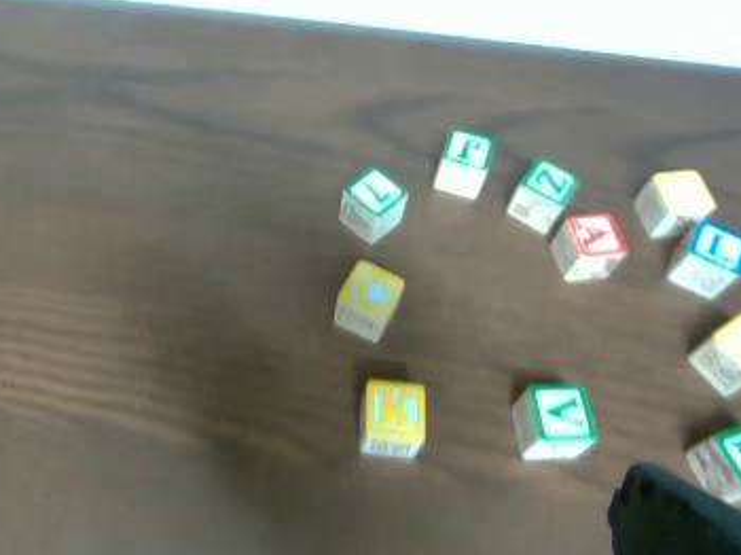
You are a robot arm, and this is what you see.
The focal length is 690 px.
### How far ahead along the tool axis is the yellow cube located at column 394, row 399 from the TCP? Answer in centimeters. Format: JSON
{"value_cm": 21.8}

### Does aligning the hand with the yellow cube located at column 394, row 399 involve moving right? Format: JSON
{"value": true}

